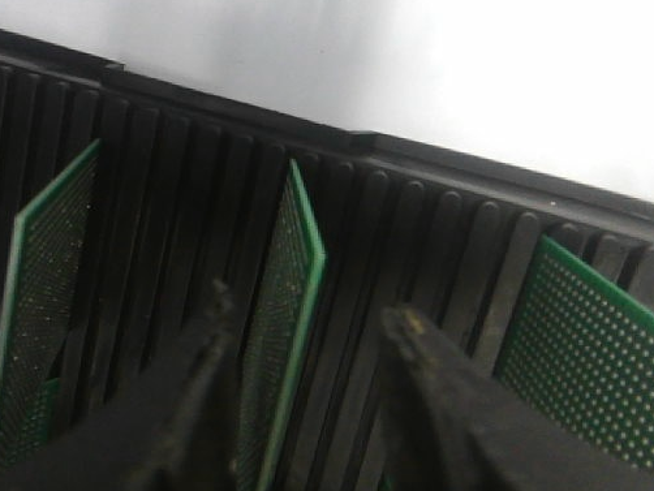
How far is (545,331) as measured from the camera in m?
0.150

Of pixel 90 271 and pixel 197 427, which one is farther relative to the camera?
pixel 90 271

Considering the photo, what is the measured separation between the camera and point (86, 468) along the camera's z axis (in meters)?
0.065

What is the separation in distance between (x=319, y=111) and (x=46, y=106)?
8.3cm

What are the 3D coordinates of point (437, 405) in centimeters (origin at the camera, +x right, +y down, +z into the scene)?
(1.4, 2.0, 8.3)

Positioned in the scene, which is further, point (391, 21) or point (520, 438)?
point (391, 21)

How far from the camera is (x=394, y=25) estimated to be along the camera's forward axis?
20.2 cm

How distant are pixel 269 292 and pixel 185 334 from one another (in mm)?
56

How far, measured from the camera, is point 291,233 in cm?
13.5

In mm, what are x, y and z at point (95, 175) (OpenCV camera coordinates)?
(-66, -20, 181)

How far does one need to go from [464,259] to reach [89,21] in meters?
0.153

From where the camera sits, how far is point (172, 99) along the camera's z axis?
0.189 metres

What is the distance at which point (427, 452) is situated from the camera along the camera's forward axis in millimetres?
89

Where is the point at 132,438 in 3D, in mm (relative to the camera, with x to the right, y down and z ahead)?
(-22, 21, 72)

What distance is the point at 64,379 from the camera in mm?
195

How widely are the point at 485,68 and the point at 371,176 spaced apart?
62mm

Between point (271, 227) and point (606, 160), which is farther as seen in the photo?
point (606, 160)

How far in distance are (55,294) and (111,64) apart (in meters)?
0.087

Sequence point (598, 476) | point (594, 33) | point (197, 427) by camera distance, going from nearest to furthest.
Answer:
1. point (598, 476)
2. point (197, 427)
3. point (594, 33)

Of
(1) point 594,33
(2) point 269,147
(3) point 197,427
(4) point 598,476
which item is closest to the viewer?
(4) point 598,476

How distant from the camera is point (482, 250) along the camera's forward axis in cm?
16.2

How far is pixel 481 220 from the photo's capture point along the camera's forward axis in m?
0.161

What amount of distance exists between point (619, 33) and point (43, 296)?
17.4 centimetres
